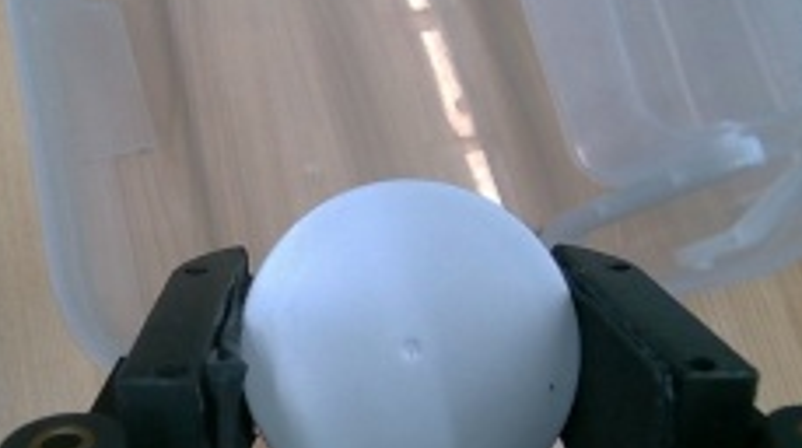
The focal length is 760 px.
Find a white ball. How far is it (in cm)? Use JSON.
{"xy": [411, 327], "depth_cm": 8.7}
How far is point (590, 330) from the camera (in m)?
0.087
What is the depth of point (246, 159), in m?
0.272
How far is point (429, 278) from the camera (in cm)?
8.9
